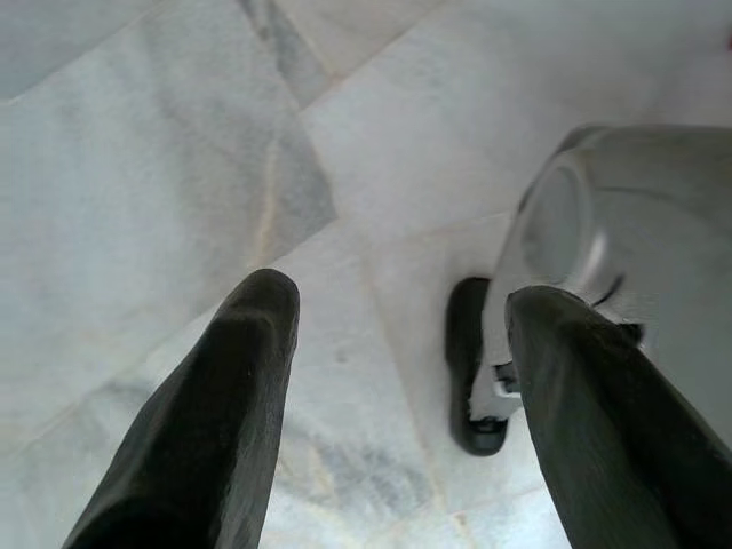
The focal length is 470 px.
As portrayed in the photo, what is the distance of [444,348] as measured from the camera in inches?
21.39

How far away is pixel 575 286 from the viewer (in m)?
0.183

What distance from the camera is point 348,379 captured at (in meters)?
0.541

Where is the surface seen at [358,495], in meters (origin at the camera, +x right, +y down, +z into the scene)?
(-0.012, 0.260, 0.537)

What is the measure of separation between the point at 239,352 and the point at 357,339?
0.479 m

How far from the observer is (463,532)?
536 millimetres

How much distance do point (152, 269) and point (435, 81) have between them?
0.399 m

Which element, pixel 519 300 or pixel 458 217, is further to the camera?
pixel 458 217

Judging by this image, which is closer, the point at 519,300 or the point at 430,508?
the point at 519,300

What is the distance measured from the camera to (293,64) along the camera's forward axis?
1.804 ft

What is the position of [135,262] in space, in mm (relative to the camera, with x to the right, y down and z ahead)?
(-274, -10, 545)

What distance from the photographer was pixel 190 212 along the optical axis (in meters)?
0.546

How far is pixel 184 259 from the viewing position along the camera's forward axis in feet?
1.788

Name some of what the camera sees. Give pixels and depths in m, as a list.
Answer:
- floor [170,137]: 0.547 m

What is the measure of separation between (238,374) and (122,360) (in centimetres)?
55.5

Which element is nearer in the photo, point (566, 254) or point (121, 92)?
point (566, 254)

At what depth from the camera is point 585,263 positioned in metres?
0.181

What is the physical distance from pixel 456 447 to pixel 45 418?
47.8 centimetres
